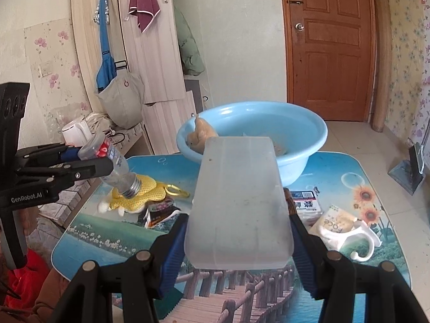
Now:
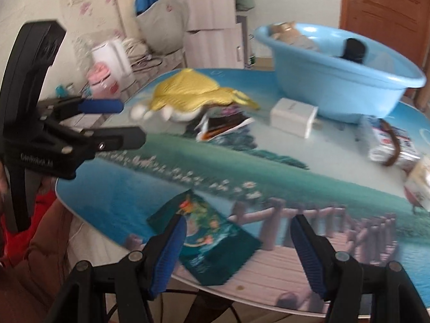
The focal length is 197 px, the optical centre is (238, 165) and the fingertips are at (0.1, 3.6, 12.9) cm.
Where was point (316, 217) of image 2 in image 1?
[223, 276]
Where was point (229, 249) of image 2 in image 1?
[166, 298]
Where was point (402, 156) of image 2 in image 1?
[301, 216]
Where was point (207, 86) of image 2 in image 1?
[146, 187]
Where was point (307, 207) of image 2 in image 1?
[217, 270]
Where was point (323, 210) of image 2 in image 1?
[228, 271]
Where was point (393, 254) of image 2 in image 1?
[289, 297]
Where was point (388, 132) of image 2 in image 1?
[287, 200]
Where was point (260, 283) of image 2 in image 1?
[186, 319]
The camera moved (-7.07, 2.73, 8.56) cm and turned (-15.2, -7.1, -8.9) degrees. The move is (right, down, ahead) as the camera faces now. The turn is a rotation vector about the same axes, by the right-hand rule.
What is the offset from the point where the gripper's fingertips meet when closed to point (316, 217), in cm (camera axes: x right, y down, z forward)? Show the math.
Same point in image 1: (223, 276)
Lens distortion: too large to triangulate
Estimated depth ~ 14.8 cm
Right of the camera ~ 6.4 cm
Down from the camera ~ 4.2 cm
From the fingertips = (right, down, depth) - fingertips = (6.4, 4.2, 14.8) - (0.1, 3.6, 12.9) = (6.3, 0.6, 1.9) cm
Between the fingers? no
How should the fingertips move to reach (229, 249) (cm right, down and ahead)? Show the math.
Same point in image 1: (166, 298)
Lens distortion: too large to triangulate
Estimated depth ~ 13.1 cm
Right of the camera ~ -0.6 cm
Down from the camera ~ 6.0 cm
From the fingertips = (right, down, depth) - fingertips = (-0.6, 6.0, 13.1) - (0.1, 3.6, 12.9) = (-0.7, 2.4, 0.2) cm
Between the fingers? no
